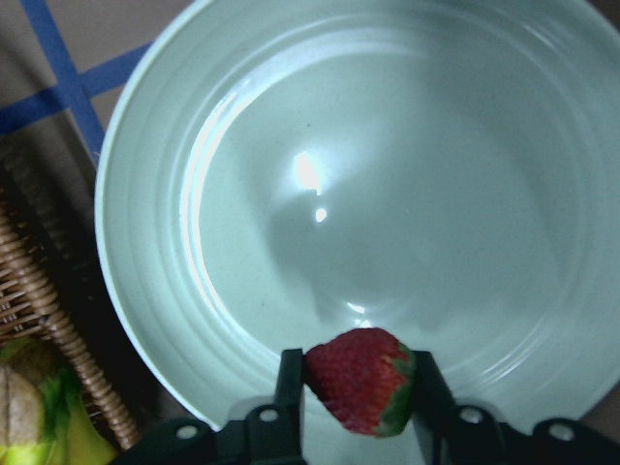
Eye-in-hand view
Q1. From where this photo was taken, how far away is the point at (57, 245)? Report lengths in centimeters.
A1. 19 cm

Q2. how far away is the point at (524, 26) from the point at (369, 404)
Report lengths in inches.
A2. 5 in

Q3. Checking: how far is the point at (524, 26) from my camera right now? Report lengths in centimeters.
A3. 14 cm

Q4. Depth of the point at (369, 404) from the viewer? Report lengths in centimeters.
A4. 13 cm

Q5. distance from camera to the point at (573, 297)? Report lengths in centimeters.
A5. 16 cm

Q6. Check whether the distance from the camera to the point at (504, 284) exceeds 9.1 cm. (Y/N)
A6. Y

